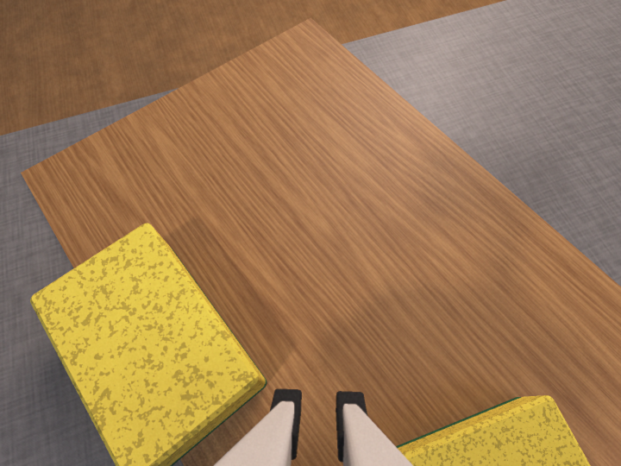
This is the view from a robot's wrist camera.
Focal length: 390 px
The displacement from the fingertips to the sponge located at (146,350) in the end-effector frame is 7.7 centimetres to the left, 0.6 centimetres up and 2.7 centimetres forward.
Only counting the approach direction, the spot at pixel (420,380) is forward of the fingertip plane by 5.9 centimetres.
The off-center distance of the spot at pixel (289,154) from the gripper centerline is 2.2 centimetres to the left.
Along where the gripper points, the separation between its tips and the spot at pixel (289,154) is 13.2 centimetres.
